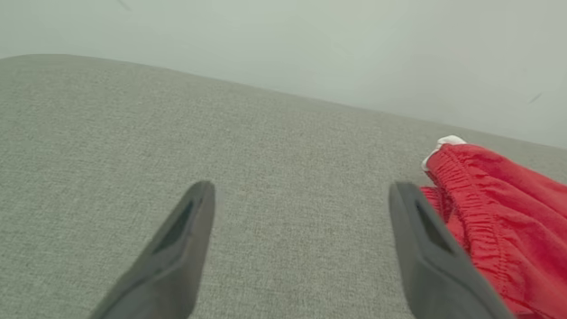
Input: What's the camera's distance to point (x=19, y=298)?
[A] 14.0 centimetres
[B] 19.9 centimetres
Output: B
Input: How much farther from the viewer is point (x=242, y=167) than point (x=221, y=259)?
[A] 24.5 centimetres
[B] 46.7 centimetres
[C] 12.9 centimetres
[D] 6.8 centimetres
Output: D
Input: What's the spatial distance between point (x=19, y=63) and point (x=221, y=259)?
[A] 10.4 centimetres
[B] 30.9 centimetres
[C] 18.0 centimetres
Output: B
Input: between point (x=500, y=190) and point (x=378, y=118) which is further from camera
[A] point (x=378, y=118)
[B] point (x=500, y=190)
Output: A
Input: what depth is point (x=66, y=124) at
[A] 31.5 centimetres
[B] 22.1 centimetres
Output: A
Input: how far away is point (x=19, y=63) from the camera in this shot
[A] 9.5 centimetres
[B] 19.6 centimetres
[C] 84.2 centimetres
[D] 40.7 centimetres
Output: D
